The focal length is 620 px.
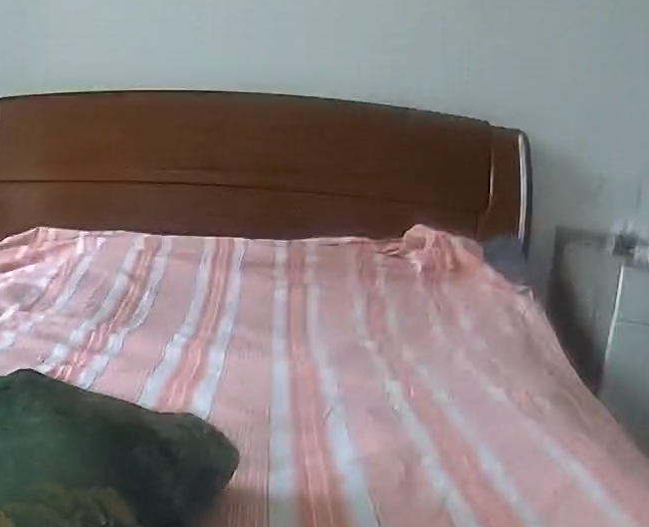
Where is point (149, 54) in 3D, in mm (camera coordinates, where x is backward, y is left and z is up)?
(-1880, 526, 698)

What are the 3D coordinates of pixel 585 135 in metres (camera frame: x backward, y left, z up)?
(-1.943, -0.898, 0.461)

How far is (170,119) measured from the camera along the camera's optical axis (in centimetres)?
180.0

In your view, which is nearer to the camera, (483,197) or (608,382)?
(608,382)

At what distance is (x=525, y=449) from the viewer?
75.0cm

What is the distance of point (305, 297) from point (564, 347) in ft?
2.756

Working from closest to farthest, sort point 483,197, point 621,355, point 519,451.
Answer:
point 519,451, point 621,355, point 483,197

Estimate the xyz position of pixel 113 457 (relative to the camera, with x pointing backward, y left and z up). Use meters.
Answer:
(-0.396, 0.146, -0.135)

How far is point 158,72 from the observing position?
1.886 meters

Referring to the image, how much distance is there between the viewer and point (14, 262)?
161.1cm

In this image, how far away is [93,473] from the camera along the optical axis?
1.209ft

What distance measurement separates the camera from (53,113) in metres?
1.786

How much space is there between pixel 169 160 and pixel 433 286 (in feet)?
2.761

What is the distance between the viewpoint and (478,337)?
4.488 ft

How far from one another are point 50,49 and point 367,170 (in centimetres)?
111.2

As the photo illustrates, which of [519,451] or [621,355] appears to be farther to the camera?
[621,355]

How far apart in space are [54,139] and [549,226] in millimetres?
1595

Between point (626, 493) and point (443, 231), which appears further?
point (443, 231)

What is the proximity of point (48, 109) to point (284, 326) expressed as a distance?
1124 mm

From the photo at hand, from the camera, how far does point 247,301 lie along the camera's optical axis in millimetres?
1376

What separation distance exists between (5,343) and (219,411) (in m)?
0.445

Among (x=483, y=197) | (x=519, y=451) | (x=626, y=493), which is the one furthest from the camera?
(x=483, y=197)

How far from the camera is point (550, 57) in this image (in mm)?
1925
